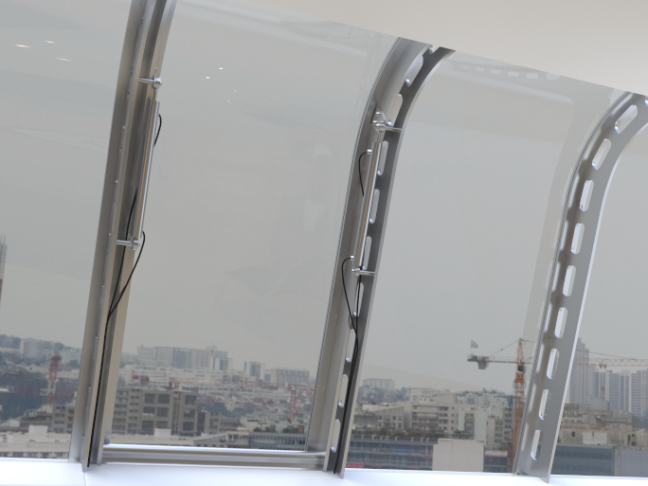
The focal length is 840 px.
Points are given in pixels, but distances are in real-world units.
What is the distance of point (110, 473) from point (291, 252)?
167 centimetres

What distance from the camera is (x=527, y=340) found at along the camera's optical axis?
5.84 metres

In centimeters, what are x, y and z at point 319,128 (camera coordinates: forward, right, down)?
(515, -2, -69)

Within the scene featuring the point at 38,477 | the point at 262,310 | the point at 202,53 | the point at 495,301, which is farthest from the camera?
the point at 495,301

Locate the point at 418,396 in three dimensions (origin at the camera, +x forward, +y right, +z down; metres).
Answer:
(5.62, 0.64, 1.04)

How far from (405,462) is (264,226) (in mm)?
1915

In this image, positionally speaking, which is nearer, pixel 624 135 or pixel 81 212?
pixel 81 212

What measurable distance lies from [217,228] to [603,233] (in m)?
2.78

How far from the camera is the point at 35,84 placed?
15.2ft

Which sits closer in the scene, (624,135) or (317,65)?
(317,65)

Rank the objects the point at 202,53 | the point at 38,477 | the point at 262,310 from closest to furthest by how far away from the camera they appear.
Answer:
the point at 38,477 → the point at 202,53 → the point at 262,310

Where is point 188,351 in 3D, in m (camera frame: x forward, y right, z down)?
(5.08, -0.82, 0.65)

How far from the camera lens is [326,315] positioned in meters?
5.33

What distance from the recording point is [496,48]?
4.12 m

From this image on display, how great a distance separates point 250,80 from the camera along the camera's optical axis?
4914mm

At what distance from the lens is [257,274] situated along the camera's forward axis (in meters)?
5.16

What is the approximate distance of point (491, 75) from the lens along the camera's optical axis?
5.14m

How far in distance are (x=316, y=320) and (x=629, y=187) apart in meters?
2.46

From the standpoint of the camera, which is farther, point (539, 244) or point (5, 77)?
point (539, 244)

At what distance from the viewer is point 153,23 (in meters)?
4.55

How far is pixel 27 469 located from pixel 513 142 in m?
3.57

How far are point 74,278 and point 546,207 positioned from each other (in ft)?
10.3

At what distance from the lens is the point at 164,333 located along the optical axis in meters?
5.02
